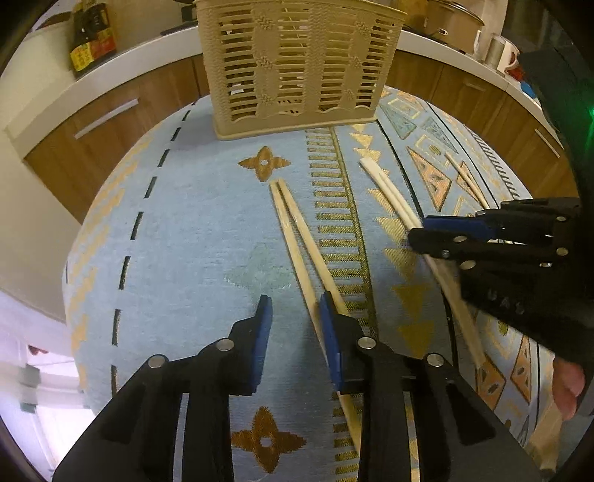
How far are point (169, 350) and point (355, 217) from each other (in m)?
0.156

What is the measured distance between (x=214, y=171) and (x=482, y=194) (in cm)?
28.7

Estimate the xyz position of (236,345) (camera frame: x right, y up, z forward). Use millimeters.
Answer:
(-22, -37, 76)

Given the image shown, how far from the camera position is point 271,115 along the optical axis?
0.629ft

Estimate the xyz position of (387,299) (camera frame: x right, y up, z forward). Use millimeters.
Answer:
(58, -34, 136)

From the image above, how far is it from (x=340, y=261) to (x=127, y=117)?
41.6cm

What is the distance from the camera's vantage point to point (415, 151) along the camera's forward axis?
213mm

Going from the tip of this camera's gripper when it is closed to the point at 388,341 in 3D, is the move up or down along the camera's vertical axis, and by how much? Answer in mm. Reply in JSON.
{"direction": "down", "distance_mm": 24}

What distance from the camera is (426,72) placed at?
385 mm

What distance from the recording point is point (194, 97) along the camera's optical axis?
30.5 centimetres

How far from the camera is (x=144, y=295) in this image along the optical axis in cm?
12.7

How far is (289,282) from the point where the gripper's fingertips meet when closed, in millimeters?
15

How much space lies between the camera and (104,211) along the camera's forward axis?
15.8 cm

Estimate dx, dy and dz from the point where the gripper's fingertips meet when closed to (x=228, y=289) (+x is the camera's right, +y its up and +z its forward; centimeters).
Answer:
(-4.2, 0.8, 0.4)

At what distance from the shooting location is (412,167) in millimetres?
198

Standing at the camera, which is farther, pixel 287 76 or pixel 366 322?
pixel 287 76

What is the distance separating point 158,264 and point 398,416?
0.159 meters

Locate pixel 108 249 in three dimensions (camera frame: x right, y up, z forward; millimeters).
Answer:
(-155, -3, 140)

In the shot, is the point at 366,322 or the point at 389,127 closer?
the point at 366,322

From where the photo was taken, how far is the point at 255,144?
199 millimetres

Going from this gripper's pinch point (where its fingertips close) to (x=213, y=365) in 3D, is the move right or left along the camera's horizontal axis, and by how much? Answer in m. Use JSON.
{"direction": "left", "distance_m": 0.027}

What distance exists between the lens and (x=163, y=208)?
16.0 centimetres

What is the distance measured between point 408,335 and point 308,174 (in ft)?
0.470

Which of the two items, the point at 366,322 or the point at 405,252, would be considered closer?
the point at 366,322

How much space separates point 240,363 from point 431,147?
285 mm

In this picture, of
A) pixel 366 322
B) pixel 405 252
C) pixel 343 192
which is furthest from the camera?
pixel 343 192

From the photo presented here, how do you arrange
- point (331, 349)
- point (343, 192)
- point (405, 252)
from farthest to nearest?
point (343, 192) > point (405, 252) > point (331, 349)
